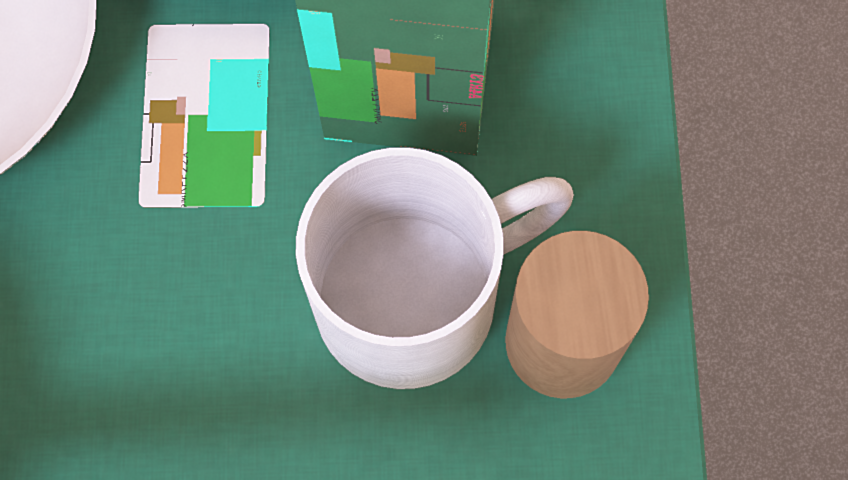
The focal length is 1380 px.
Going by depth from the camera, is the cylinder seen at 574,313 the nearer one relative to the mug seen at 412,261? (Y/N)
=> Y
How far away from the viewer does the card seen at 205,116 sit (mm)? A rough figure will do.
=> 603
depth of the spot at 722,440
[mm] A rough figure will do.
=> 1415
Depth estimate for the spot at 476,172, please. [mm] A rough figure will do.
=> 596
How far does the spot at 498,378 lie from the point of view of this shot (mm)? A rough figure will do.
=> 569
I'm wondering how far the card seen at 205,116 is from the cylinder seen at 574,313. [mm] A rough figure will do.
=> 201
